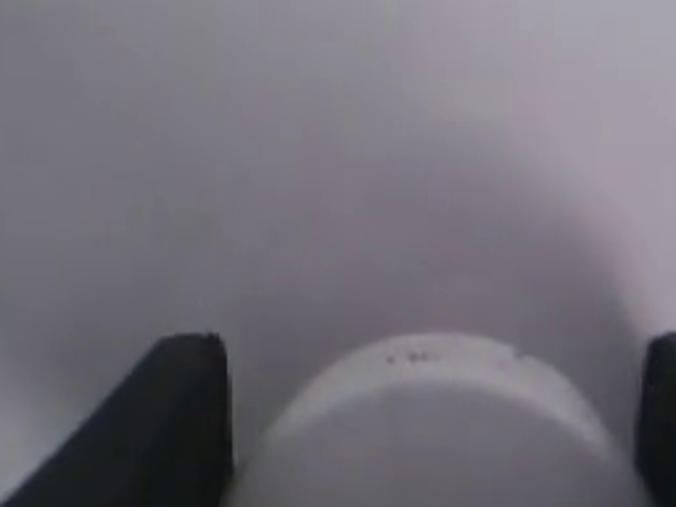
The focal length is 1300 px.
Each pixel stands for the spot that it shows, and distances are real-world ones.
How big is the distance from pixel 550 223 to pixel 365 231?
0.74 inches

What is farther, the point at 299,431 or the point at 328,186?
the point at 328,186

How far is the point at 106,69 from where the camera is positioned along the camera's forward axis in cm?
13.8

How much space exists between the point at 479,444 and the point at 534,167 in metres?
0.04

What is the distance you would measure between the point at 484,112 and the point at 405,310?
0.070 feet

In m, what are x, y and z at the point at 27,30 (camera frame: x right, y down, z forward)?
(-0.033, -0.024, 0.140)

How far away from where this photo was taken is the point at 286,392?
136mm

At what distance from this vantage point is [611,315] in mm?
128

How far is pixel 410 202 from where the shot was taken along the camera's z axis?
0.432ft

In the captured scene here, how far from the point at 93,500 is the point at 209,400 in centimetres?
2.3

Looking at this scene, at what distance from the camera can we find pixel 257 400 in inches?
5.39

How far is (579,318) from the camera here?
0.421 ft

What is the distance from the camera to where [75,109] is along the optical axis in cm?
13.9

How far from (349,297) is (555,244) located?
0.02m

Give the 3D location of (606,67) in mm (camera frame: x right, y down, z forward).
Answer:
(26, -18, 126)

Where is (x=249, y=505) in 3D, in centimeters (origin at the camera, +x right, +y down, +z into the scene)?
(-0.6, 1.7, 9.5)

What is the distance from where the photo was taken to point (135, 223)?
0.14 m

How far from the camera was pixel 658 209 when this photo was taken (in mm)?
126

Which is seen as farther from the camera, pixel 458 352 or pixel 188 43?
pixel 188 43

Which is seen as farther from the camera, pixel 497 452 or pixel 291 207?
pixel 291 207
